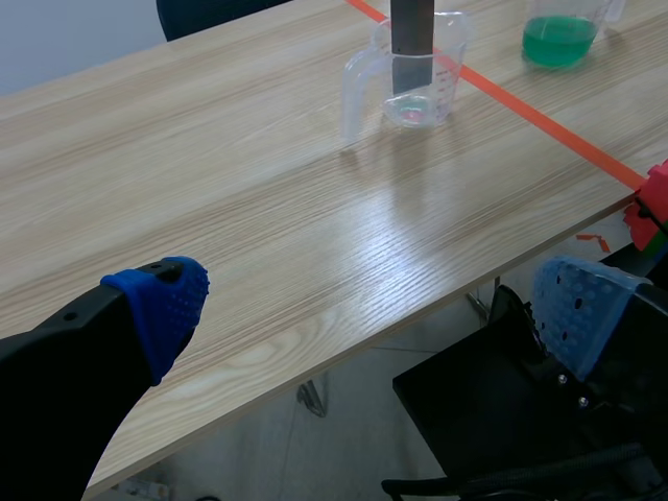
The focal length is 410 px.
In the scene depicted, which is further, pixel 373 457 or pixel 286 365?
pixel 373 457

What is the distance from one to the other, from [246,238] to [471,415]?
325 mm

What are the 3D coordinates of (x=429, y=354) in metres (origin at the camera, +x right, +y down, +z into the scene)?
(0.235, 0.244, 1.046)

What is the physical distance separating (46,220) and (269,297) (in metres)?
0.263

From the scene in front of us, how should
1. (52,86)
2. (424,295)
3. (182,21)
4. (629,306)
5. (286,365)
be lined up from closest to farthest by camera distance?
1. (629,306)
2. (286,365)
3. (424,295)
4. (52,86)
5. (182,21)

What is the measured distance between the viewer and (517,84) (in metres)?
0.464

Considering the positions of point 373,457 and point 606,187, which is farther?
point 373,457

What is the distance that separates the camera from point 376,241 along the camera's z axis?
0.348 metres

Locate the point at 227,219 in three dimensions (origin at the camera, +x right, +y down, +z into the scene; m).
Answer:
(-0.103, -0.037, 0.383)

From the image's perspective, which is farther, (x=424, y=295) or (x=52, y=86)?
(x=52, y=86)

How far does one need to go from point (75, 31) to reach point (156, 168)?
1.840ft

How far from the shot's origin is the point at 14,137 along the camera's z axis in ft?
1.676

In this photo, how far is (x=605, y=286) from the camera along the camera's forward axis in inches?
3.52

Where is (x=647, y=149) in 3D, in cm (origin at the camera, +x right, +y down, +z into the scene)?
(29.0, -10.2, 37.9)

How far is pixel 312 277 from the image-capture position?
33.3cm

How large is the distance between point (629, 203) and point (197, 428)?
392 mm

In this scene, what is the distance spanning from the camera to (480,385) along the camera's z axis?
489 millimetres

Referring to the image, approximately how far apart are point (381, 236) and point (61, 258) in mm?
295

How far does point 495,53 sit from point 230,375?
488 millimetres

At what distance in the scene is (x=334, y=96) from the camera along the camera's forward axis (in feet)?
1.604

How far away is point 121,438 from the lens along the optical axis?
26.9cm

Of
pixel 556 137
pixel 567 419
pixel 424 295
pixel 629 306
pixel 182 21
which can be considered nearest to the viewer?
pixel 629 306

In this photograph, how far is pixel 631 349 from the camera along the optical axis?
0.085 meters
